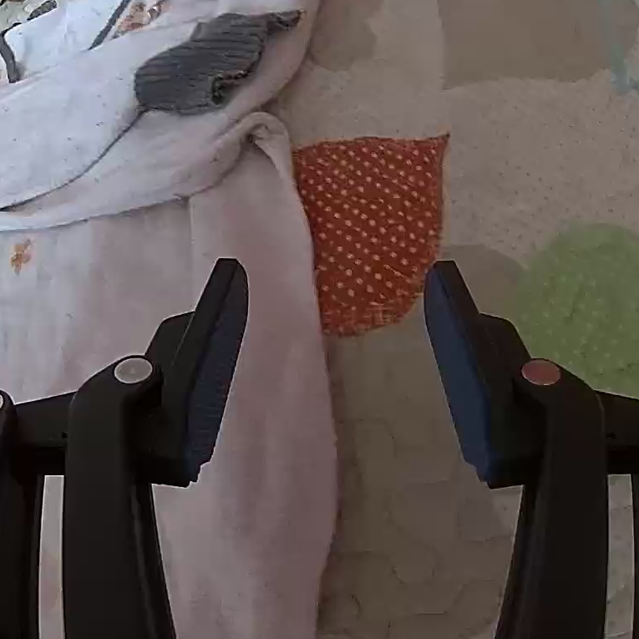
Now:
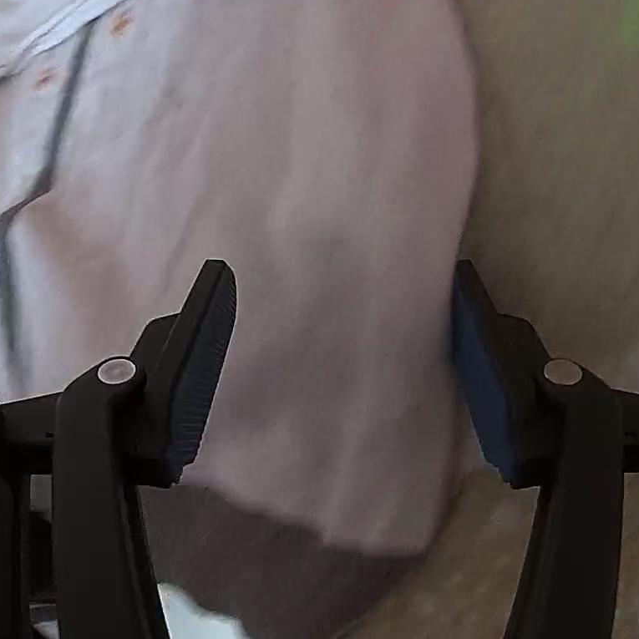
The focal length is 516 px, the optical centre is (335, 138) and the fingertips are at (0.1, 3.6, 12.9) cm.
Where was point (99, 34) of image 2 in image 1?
[0, 255]
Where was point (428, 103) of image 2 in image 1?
[295, 466]
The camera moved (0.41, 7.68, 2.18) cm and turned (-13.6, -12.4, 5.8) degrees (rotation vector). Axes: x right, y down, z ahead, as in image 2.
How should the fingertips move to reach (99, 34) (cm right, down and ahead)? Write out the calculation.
Same point in image 1: (0, 255)
Lens distortion: too large to triangulate
Estimated depth ≈ 26.6 cm
Right of the camera ≈ -13.3 cm
Down from the camera ≈ -5.9 cm
From the fingertips = (right, down, depth) - fingertips = (-13.3, -5.9, 26.6) - (0.1, 3.6, 12.9) = (-13.4, -9.5, 13.7) cm
Between the fingers? no
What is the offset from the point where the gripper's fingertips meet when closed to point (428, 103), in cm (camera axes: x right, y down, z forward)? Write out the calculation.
Same point in image 1: (295, 466)
Lens distortion: too large to triangulate
Estimated depth ≈ 13.9 cm
Right of the camera = (x - centre x) * depth / focal length = (428 - 335) * 13.9 / 516 = 2.5 cm
Down from the camera = (y - centre y) * depth / focal length = (103 - 138) * 13.9 / 516 = -0.9 cm
From the fingertips = (right, down, depth) - fingertips = (2.5, -0.9, 13.9) - (0.1, 3.6, 12.9) = (2.4, -4.5, 1.0) cm
Between the fingers? no
